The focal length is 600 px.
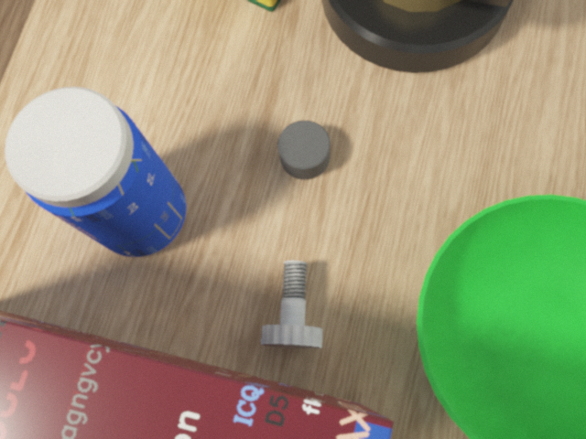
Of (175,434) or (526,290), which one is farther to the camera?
(526,290)

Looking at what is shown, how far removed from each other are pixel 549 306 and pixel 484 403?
7.8cm

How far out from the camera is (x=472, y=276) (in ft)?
1.287

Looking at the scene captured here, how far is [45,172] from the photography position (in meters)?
0.299

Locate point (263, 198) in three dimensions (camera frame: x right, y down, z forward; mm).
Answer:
(-21, -15, 425)

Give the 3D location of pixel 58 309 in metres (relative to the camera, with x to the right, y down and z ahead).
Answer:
(-0.159, 0.061, 0.412)

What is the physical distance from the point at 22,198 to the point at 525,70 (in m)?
0.376

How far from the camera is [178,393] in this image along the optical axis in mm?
199

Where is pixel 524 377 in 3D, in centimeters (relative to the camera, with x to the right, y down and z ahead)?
(14.6, 10.0, 38.0)

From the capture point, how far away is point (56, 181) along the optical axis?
29.7 cm

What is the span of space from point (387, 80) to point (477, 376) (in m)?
0.217

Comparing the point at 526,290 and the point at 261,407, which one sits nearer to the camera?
the point at 261,407

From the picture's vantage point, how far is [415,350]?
39.2 cm

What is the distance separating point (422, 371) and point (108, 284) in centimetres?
21.8

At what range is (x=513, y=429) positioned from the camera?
0.361 metres

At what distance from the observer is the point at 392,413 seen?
0.383m

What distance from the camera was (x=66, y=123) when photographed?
30.5 cm

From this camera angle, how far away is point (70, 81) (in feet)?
1.503

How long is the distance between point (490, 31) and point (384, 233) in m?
0.160

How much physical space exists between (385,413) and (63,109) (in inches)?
10.31
